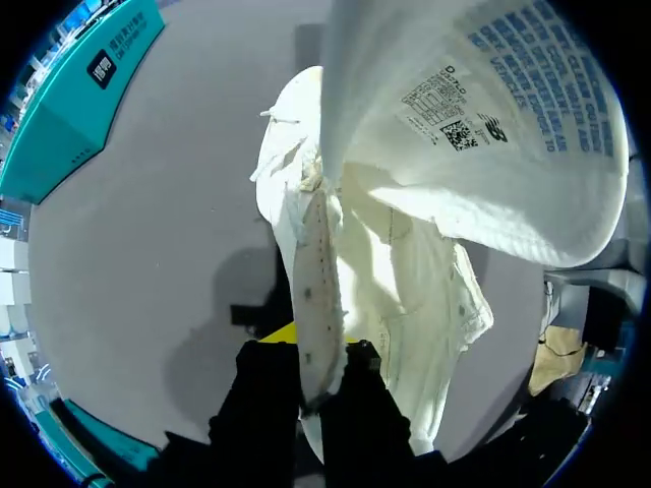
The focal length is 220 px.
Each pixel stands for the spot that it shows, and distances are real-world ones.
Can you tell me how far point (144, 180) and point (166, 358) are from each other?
0.173 meters

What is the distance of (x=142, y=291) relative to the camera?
14.6 cm

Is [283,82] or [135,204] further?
[283,82]

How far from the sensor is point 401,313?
158 millimetres

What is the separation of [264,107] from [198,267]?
0.520 ft

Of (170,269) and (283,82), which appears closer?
(170,269)

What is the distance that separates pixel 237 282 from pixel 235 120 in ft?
0.484

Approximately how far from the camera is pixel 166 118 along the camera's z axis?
0.532 ft

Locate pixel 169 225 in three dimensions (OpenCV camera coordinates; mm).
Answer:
(-131, -16, 155)

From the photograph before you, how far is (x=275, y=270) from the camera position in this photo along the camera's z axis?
16.1 centimetres

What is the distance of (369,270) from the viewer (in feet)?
0.525

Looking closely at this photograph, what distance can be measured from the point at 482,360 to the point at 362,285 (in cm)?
19.4

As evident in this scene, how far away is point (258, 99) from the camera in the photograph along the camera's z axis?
0.567 feet

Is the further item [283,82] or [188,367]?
[283,82]

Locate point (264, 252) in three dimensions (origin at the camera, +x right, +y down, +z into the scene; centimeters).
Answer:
(-4.1, 0.7, 16.1)

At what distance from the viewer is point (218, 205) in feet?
0.527

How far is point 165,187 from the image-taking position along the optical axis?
15.7 cm

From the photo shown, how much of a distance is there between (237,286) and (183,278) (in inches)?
1.97

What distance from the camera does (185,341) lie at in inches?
5.79

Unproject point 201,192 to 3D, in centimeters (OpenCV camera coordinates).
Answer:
(-9.9, -4.3, 16.0)

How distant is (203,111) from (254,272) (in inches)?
6.79
